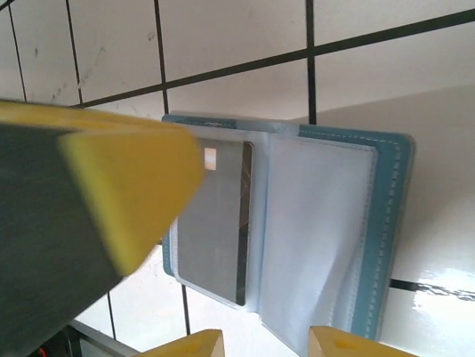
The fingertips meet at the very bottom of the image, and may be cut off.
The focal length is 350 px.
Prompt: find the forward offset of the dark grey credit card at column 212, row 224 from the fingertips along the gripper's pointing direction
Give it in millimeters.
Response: 104 millimeters

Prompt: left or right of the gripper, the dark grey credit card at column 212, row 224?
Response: left

